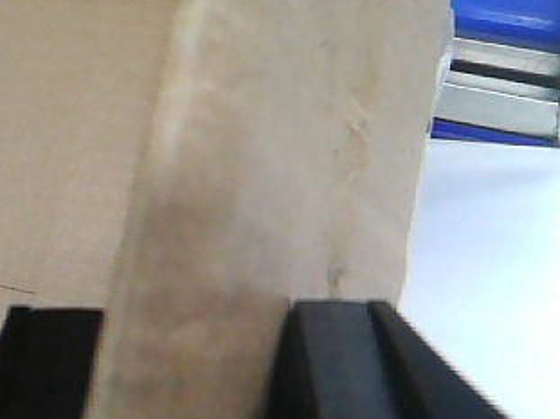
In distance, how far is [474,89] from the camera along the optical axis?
0.859 m

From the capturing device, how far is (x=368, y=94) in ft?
0.509

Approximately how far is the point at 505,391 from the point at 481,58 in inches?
14.60

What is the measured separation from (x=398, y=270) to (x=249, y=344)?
0.125m

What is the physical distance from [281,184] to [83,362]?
0.031 m

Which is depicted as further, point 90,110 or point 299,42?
point 90,110

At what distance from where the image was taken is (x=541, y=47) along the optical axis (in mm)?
842

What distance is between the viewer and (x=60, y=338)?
0.327 feet

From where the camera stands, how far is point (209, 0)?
86mm

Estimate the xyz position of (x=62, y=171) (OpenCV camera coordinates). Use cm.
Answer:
(-8.8, -1.5, 36.1)

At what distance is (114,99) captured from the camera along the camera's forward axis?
35.6 centimetres

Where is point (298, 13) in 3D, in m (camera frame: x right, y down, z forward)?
(0.002, -0.023, 0.106)

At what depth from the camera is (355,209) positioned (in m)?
0.157

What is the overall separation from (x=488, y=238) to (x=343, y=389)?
2.223 feet

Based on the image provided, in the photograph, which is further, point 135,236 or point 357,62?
point 357,62

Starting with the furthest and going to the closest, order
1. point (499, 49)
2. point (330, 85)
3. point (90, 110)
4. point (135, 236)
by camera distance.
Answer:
point (499, 49), point (90, 110), point (330, 85), point (135, 236)

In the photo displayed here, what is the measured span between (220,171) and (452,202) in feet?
2.354

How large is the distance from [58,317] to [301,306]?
0.029 metres

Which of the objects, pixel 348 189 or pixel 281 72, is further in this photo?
pixel 348 189

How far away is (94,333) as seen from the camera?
0.329 ft

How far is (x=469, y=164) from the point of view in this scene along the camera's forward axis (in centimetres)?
84.0

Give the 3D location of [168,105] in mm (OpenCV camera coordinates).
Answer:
(-10, -10, 82)

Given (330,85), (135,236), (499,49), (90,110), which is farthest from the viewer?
(499,49)
